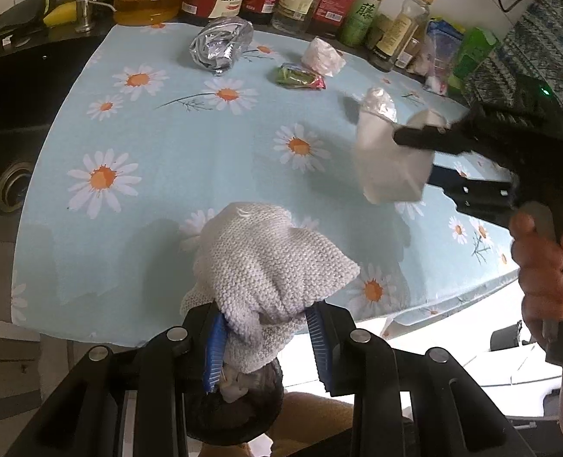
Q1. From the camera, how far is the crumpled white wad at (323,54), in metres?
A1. That's 0.293 m.

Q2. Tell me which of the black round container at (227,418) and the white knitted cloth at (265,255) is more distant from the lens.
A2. The black round container sits farther back.

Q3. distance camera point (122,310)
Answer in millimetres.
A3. 149 mm from the camera.

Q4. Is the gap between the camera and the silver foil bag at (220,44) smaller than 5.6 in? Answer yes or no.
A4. no

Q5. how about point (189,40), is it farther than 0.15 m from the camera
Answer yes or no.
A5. yes

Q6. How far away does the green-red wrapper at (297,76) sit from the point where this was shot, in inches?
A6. Estimated at 11.0 in.

